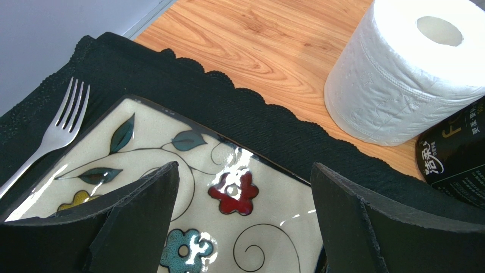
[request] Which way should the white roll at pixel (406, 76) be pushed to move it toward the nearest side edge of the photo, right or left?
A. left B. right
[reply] B. right
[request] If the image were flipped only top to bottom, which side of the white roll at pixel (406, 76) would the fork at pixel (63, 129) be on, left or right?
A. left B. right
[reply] A. left
